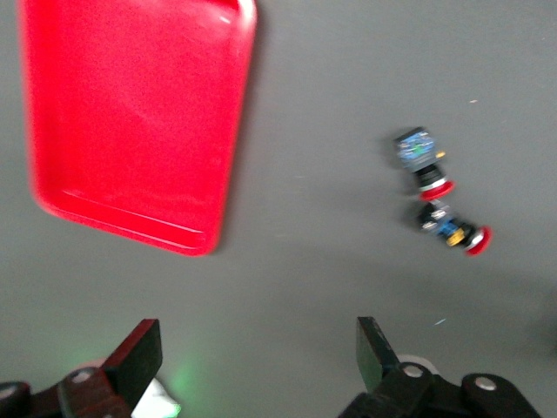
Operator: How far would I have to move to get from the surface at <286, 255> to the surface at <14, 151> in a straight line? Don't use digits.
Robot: four hundred sixteen millimetres
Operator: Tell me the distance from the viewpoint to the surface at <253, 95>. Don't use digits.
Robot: three hundred ninety-six millimetres
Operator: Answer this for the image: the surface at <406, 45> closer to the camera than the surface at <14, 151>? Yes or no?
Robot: yes
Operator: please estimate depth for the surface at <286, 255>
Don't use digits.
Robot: four hundred sixty-five millimetres
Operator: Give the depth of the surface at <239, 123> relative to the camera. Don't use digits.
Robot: four hundred ten millimetres
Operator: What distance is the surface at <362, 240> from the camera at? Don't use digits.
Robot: four hundred thirty-nine millimetres
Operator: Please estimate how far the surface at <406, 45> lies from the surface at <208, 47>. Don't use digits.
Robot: two hundred eighteen millimetres
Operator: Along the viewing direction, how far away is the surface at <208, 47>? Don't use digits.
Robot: three hundred eighty-four millimetres
